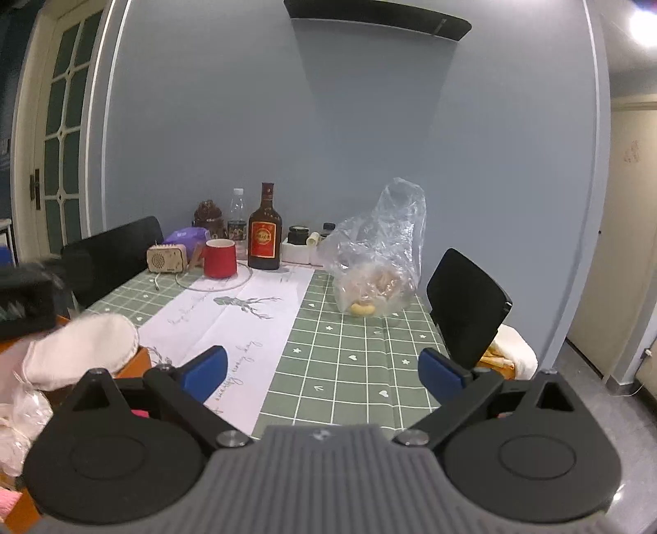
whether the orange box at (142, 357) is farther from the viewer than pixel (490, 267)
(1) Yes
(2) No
2
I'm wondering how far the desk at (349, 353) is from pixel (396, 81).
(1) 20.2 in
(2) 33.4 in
2
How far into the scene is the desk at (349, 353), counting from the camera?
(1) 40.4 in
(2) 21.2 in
2
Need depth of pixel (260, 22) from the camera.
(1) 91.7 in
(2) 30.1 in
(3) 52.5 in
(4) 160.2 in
2
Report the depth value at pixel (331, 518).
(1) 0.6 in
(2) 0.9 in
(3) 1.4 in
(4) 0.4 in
3
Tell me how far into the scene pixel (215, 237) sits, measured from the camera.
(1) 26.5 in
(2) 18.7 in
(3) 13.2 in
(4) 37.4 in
4
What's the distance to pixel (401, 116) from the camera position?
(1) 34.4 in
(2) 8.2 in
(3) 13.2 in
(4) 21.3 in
1
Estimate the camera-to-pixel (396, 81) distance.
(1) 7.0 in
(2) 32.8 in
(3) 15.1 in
2
